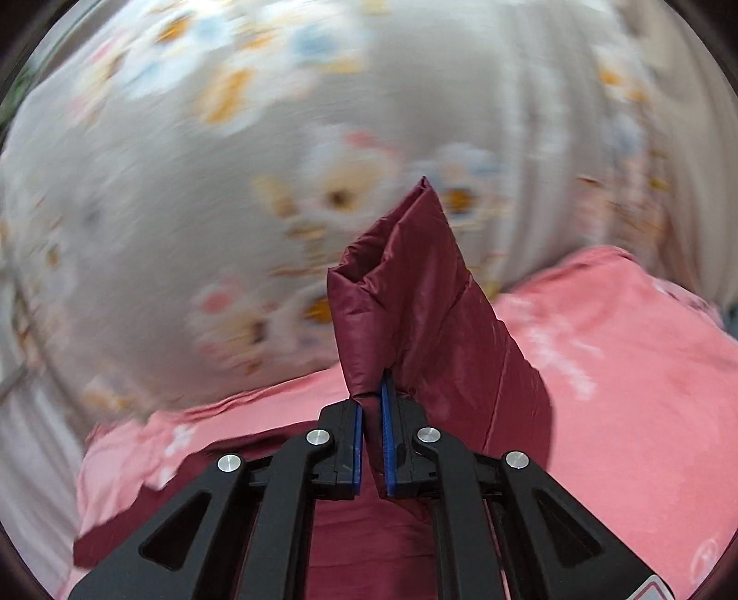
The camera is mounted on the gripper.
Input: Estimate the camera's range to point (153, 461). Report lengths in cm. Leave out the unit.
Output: 47.7
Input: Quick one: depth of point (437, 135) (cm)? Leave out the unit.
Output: 38.5
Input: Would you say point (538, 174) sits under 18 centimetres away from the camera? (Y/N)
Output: N
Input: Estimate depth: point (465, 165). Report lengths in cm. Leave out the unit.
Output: 41.3
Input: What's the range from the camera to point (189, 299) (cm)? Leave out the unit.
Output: 40.2
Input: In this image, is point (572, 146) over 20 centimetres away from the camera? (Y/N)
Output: Y
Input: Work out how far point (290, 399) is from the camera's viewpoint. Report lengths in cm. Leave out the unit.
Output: 54.6
